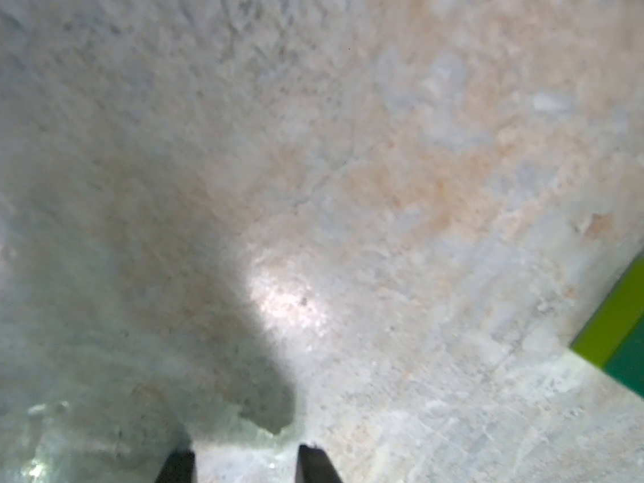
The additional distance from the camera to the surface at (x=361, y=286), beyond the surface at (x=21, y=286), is 33 millimetres.
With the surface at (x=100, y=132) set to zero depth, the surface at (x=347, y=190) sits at 24 millimetres.
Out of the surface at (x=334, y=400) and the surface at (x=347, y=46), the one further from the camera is the surface at (x=334, y=400).
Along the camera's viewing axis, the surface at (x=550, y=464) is 166 millimetres out.
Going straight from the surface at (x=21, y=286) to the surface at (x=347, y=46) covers 68 millimetres.
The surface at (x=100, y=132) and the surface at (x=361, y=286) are 61 millimetres apart.
